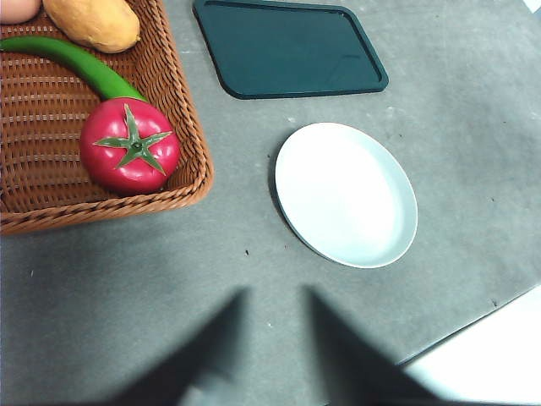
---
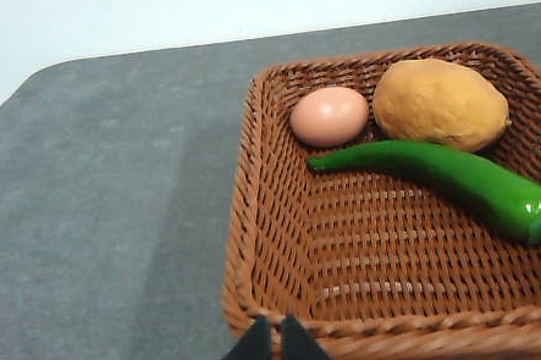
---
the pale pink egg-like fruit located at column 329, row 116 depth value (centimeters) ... 39.9
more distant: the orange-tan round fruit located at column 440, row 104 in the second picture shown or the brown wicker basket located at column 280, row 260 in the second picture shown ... orange-tan round fruit
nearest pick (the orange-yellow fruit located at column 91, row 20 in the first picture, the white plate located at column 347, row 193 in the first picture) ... orange-yellow fruit
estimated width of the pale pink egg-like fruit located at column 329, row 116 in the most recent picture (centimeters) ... 5.7
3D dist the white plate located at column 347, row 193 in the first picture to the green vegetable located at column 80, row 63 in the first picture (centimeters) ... 30.9
